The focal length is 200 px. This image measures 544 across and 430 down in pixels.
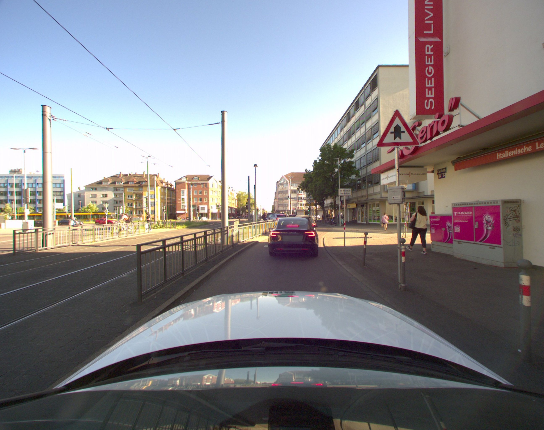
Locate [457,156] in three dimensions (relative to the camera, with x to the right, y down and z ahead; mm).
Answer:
(6102, -1907, 6846)

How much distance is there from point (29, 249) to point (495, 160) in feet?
58.9

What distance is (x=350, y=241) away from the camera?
11.1 meters

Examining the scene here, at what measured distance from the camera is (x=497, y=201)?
524 cm

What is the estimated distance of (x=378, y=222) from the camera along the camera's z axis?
26.3m

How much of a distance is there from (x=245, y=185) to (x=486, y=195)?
87.5 ft

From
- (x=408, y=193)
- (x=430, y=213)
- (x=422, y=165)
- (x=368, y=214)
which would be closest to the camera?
(x=430, y=213)

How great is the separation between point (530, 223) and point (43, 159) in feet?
57.7

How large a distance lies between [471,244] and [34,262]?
13712 mm

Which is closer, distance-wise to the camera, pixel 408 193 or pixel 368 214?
pixel 408 193

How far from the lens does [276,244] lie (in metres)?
7.10

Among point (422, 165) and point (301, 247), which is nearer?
point (301, 247)

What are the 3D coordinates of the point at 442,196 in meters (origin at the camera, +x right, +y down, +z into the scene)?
(6.21, -0.63, 7.59)

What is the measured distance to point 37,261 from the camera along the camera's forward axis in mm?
6737

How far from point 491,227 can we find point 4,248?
66.6ft

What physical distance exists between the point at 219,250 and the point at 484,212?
808 cm

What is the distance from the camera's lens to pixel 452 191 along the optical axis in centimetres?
714

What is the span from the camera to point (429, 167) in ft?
27.4

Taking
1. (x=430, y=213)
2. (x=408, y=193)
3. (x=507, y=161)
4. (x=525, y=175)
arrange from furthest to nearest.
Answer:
(x=408, y=193) > (x=430, y=213) > (x=507, y=161) > (x=525, y=175)

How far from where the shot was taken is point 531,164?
498cm

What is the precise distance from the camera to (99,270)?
546cm

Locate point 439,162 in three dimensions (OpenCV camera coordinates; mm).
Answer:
(6181, -1900, 7703)

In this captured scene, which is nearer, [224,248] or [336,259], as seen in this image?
[336,259]
